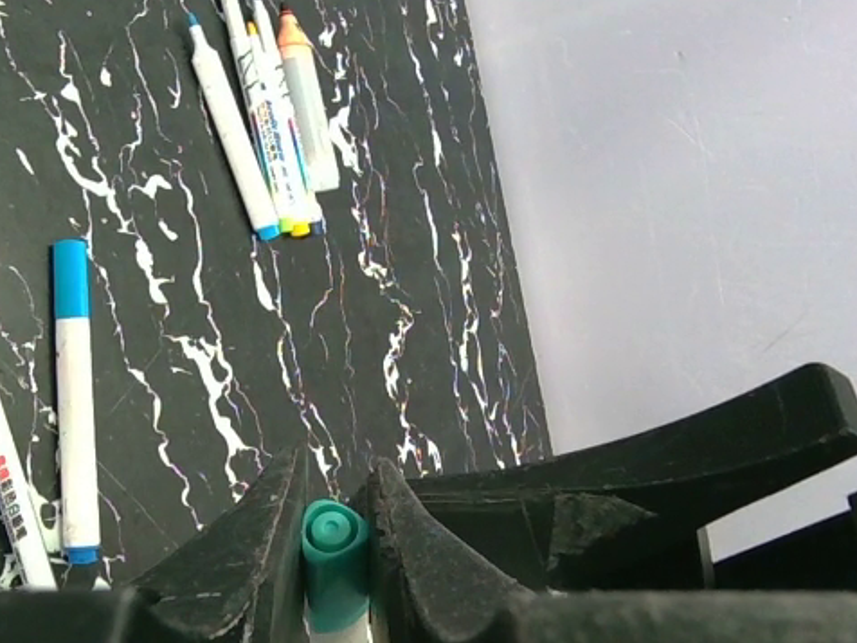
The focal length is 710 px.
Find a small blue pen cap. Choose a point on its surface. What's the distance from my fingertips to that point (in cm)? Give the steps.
Where the fingertips would meet: pixel (337, 471), depth ≈ 14.9 cm
Small blue pen cap: pixel (72, 267), depth ≈ 26.8 cm
Forward = object depth − fingertip depth = 26.8 − 14.9 = 11.9 cm
Right of the fingertips ≈ -10.2 cm
Down from the fingertips ≈ -6.2 cm
Straight-line distance = √(forward² + right² + down²) = √(11.9² + (-10.2)² + (-6.2)²) = 16.9 cm
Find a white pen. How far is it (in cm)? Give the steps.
Location: (207, 69)
Opposite edges: (189, 19), (272, 238)
Span in pixels = √((272 − 189)² + (238 − 19)²) = 234 px
True span ≈ 10.9 cm
Depth = focal length × true span / span in pixels = 710 × 10.9 / 234 = 33.1 cm
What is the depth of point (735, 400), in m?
0.171
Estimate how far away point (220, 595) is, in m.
0.076
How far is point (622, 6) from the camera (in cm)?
57.8
